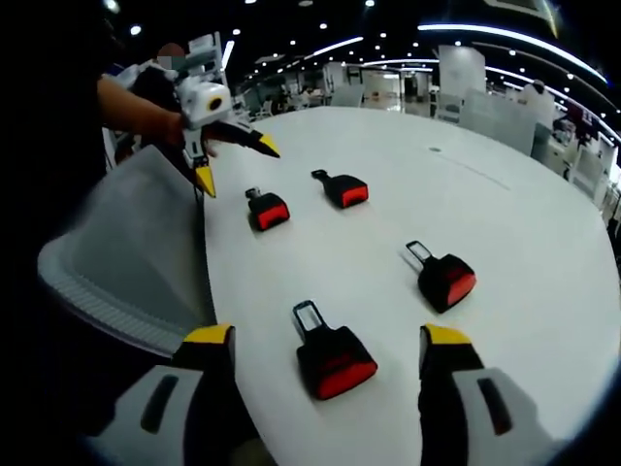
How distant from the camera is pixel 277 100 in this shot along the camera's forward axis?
484.6 cm

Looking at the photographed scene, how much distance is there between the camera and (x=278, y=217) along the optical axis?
0.287 meters

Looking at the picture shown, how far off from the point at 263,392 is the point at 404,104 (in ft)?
21.953

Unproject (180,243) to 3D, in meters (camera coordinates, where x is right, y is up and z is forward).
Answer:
(-0.218, -0.009, 0.271)

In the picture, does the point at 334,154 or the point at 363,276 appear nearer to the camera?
the point at 363,276

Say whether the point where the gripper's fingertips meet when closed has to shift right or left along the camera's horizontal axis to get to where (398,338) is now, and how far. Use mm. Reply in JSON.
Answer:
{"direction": "right", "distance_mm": 65}

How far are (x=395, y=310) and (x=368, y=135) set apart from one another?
2.054 feet

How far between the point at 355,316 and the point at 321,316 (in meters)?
0.031

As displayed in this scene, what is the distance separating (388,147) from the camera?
0.512 metres

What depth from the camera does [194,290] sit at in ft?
0.756

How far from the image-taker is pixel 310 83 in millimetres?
4931

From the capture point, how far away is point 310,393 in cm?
12.6

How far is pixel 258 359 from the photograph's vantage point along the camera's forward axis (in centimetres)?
15.2

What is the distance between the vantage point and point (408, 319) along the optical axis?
162 millimetres

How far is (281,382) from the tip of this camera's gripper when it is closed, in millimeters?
67

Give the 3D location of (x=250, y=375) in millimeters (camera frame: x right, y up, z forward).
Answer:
(-58, -119, 141)

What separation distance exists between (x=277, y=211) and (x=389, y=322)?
0.203m

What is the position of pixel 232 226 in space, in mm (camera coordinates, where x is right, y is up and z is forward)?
(-140, 18, 312)

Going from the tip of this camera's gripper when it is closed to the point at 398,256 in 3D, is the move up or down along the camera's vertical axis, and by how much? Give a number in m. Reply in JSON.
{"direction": "up", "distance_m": 0.040}

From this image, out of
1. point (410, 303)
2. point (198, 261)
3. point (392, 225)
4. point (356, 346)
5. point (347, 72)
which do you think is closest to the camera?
point (356, 346)

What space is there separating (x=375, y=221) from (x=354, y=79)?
21.784 ft

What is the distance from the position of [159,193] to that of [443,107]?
328.9 cm

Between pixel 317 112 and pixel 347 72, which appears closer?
pixel 317 112

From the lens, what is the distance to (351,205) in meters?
0.308

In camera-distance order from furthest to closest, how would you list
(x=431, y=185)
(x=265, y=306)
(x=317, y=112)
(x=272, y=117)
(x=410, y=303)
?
1. (x=272, y=117)
2. (x=317, y=112)
3. (x=431, y=185)
4. (x=265, y=306)
5. (x=410, y=303)

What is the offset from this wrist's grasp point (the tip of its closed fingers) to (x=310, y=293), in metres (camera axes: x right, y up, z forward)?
(-0.012, 0.005, 0.075)

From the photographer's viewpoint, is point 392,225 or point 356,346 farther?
point 392,225
